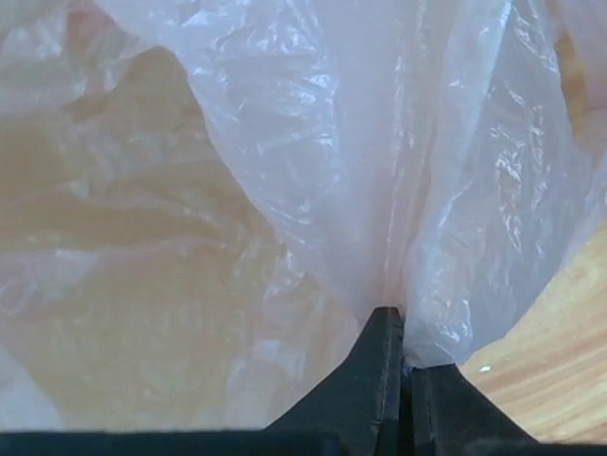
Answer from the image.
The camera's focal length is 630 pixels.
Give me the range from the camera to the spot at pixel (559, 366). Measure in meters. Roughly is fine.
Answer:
approx. 0.38 m
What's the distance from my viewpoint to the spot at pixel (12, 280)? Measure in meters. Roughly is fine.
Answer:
approx. 0.39 m
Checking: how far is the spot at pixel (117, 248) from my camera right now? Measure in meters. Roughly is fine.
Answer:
approx. 0.38 m
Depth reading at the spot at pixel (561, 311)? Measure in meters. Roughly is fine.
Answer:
approx. 0.38 m
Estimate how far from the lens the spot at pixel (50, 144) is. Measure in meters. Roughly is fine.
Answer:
approx. 0.38 m
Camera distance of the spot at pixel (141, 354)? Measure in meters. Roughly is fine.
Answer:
approx. 0.39 m
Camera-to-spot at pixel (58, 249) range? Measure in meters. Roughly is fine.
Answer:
approx. 0.38 m
